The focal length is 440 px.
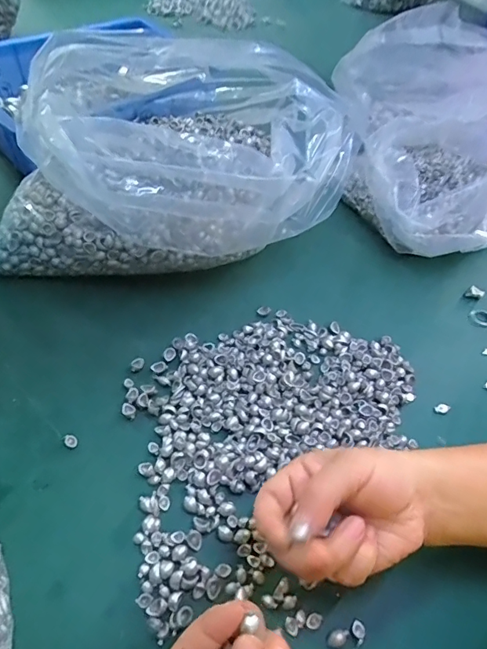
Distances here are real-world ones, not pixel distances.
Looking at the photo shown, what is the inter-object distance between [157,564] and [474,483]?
21.3 centimetres

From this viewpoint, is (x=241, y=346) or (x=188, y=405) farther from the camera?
(x=241, y=346)

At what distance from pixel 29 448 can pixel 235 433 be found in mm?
159

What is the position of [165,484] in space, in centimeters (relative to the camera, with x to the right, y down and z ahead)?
(-5.8, 11.9, 33.1)

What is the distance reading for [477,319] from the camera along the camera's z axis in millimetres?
471

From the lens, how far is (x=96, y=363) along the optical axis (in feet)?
1.28

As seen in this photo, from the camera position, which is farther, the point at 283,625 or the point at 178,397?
the point at 178,397

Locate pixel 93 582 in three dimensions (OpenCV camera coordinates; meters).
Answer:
(-0.098, 0.169, 0.293)

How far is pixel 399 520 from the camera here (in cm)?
27.3

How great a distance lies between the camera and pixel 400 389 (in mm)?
404

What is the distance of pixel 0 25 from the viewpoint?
65.9 centimetres

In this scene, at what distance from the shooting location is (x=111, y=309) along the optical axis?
432 mm

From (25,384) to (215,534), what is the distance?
0.645 ft

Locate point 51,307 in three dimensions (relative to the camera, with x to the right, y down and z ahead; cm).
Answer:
(-18.3, -1.6, 42.3)

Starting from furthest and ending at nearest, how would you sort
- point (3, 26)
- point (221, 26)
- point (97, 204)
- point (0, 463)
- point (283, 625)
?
1. point (221, 26)
2. point (3, 26)
3. point (97, 204)
4. point (0, 463)
5. point (283, 625)

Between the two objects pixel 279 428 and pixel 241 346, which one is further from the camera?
pixel 241 346

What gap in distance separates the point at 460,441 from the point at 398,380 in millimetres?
70

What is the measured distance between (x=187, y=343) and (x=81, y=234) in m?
0.14

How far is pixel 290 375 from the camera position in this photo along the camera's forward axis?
0.40 metres

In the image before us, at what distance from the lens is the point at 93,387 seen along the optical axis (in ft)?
1.23

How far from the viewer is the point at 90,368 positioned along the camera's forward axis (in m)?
0.39

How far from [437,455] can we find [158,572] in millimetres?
201

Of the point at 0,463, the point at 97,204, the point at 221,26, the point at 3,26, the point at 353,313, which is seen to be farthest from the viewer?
the point at 221,26
